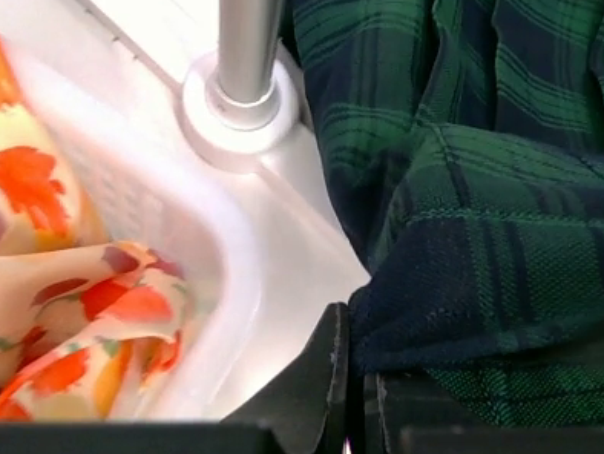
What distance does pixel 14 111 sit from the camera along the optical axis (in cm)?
20.3

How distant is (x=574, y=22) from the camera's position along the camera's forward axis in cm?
34.4

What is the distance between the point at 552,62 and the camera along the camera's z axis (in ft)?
1.084

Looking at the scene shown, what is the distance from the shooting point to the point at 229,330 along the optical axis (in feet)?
0.643

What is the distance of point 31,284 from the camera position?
19.3 cm

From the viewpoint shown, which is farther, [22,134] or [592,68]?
[592,68]

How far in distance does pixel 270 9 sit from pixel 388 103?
86 mm

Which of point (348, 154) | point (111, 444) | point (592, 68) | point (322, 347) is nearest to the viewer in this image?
point (111, 444)

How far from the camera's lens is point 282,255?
30.4cm

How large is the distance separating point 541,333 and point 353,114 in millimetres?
183

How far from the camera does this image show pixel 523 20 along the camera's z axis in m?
0.336

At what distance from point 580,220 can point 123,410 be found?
0.511ft

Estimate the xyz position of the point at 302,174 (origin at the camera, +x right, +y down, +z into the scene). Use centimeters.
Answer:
(0.1, -2.6, 29.7)

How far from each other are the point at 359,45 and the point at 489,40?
8.8 centimetres

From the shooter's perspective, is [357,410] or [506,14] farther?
[506,14]

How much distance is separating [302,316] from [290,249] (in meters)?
0.035

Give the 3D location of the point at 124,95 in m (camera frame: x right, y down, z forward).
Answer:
(-0.089, -0.066, 0.315)

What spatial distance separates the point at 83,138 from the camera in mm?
204

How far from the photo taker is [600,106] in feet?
1.059

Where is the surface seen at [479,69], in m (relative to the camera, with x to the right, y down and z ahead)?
(0.097, -0.086, 0.321)

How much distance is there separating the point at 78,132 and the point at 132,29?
121 millimetres

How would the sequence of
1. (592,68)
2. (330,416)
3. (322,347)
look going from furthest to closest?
(592,68) > (322,347) > (330,416)

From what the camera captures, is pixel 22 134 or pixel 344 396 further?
pixel 22 134
